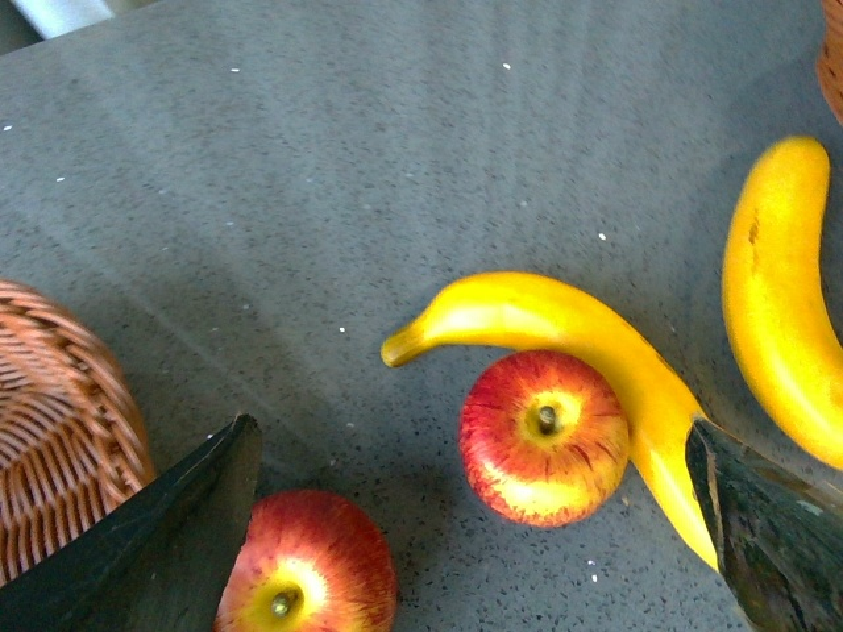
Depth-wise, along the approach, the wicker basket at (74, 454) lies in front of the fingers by 10.7 centimetres.
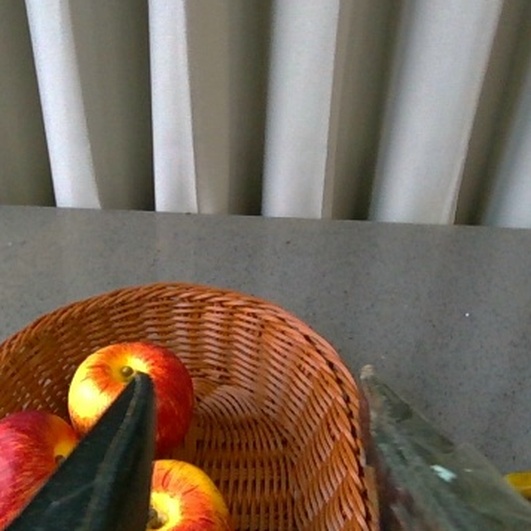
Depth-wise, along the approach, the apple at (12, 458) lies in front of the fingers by 12.0 centimetres.
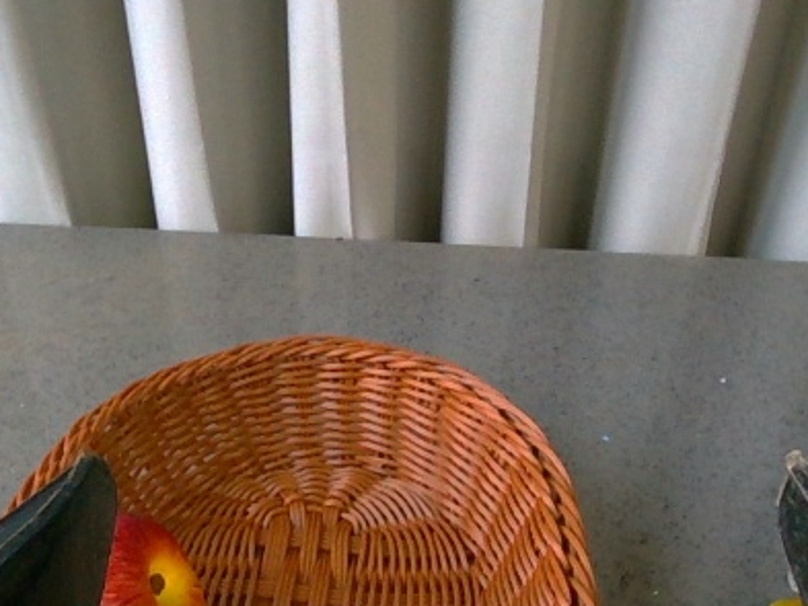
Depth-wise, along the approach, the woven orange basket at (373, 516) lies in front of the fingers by 22.4 centimetres.
